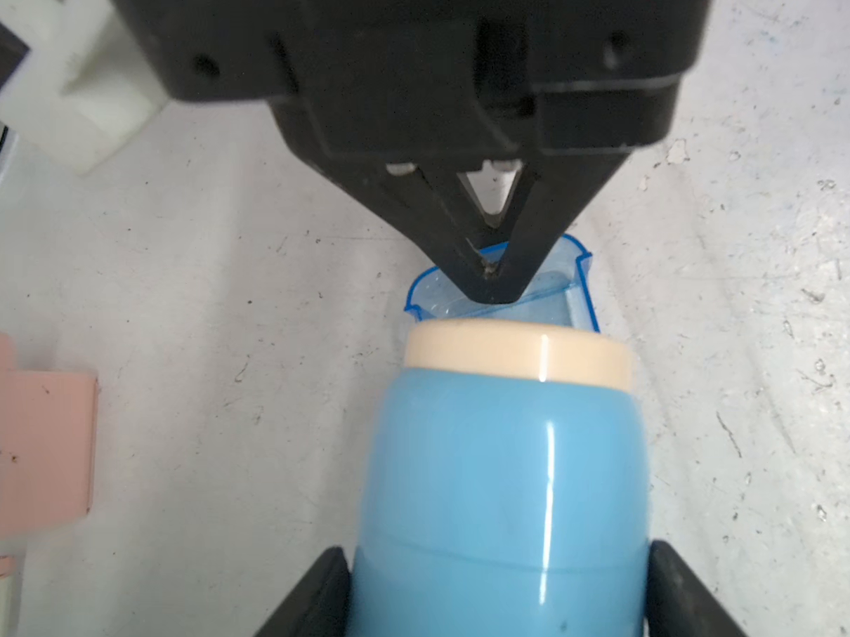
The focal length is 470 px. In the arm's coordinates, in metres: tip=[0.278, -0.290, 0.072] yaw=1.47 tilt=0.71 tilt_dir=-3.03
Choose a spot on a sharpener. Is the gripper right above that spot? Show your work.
Sharpener: pixel (501, 491)
Where the gripper would land: (479, 563)
Gap right in the image ≈ 0.008 m
Gap up in the image ≈ 0.017 m
Image right, in the arm's axes = (cos(yaw), sin(yaw)) = (cos(1.47), sin(1.47)) = (0.101, 0.995)
Image up, in the arm's axes = (-sin(yaw), cos(yaw)) = (-0.995, 0.101)
Move = gap right * image right + gap up * image up = 0.008 * (0.101, 0.995) + 0.017 * (-0.995, 0.101) = (-0.016, 0.010) m
Target = tip + move = (0.278, -0.290) + (-0.016, 0.010) = (0.262, -0.280) m
Distance to move = sqrt((-0.016)^2 + 0.010^2) = 0.019 m
Lined up (within 0.02 m)? 0.019 < 0.02, so yes
